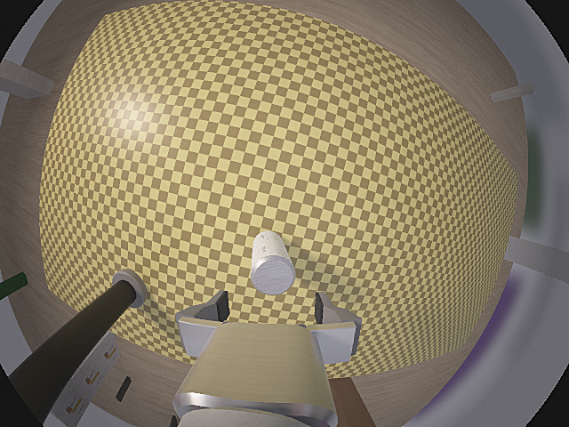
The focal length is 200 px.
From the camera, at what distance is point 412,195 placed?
0.381 m

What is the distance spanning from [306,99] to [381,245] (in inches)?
12.98

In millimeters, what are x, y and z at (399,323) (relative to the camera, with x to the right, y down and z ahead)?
(319, 305, 433)

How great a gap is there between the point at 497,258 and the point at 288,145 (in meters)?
0.986

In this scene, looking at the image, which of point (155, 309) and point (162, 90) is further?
point (155, 309)

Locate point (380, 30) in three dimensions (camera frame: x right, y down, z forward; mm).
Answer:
(807, -1543, 1045)

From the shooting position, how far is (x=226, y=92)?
0.305 metres

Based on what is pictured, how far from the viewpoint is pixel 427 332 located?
0.467 m

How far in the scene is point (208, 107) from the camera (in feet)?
1.001

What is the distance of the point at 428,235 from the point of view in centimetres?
40.3

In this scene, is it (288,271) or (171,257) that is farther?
(171,257)

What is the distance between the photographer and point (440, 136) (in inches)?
14.73

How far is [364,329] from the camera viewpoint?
0.415 meters

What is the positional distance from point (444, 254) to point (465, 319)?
18.69 inches

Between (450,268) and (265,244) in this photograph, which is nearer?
(265,244)

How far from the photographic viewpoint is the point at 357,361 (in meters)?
0.435

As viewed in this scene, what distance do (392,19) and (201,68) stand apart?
2.077 metres
